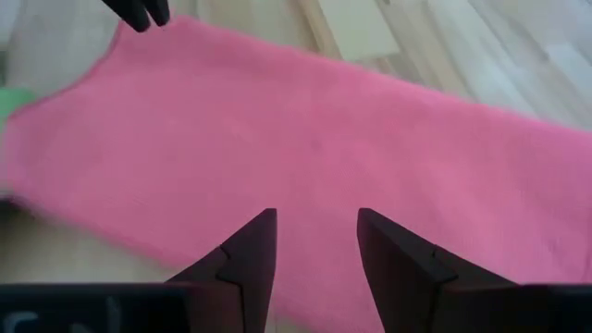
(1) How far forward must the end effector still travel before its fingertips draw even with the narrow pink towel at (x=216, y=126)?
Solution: 0.080 m.
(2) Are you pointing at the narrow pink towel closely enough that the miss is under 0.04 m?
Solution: No.
